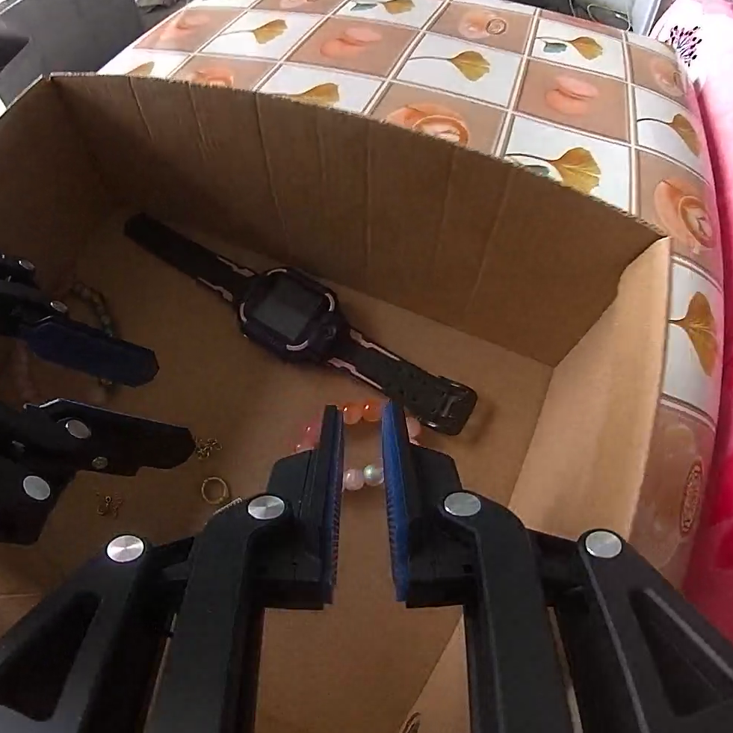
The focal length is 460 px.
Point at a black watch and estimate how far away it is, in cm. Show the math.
Position in the image: (290, 314)
Endpoints: (276, 354), (320, 283)
Size in pixels = √((320 - 276)² + (354 - 283)²) = 84 px
True size ≈ 4.1 cm
Distance from the camera = focal length × true size / size in pixels = 460 × 4.1 / 84 = 22.5 cm
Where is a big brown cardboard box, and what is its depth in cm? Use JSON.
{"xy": [510, 283], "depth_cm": 17.9}
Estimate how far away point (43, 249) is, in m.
0.232
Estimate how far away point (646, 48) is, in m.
0.363
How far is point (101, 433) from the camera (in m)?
0.116
